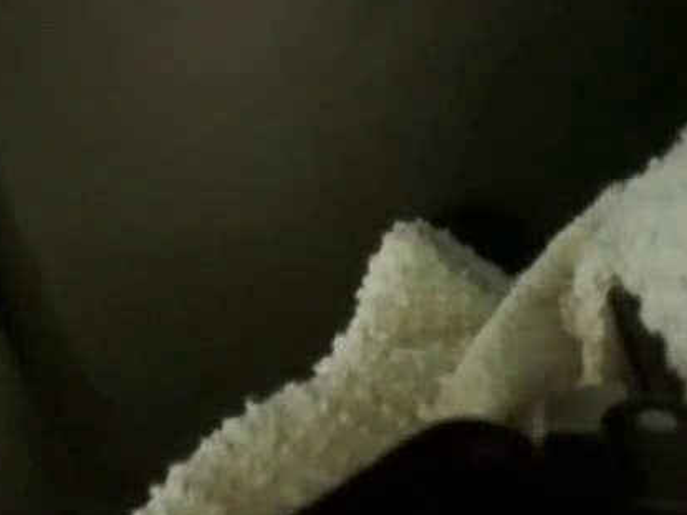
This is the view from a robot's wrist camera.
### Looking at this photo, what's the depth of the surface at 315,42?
approx. 21 cm

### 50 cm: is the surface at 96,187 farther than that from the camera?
no

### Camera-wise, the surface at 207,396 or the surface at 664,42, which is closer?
the surface at 664,42

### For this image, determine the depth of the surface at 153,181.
approx. 24 cm

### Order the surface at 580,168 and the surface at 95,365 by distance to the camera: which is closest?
the surface at 580,168

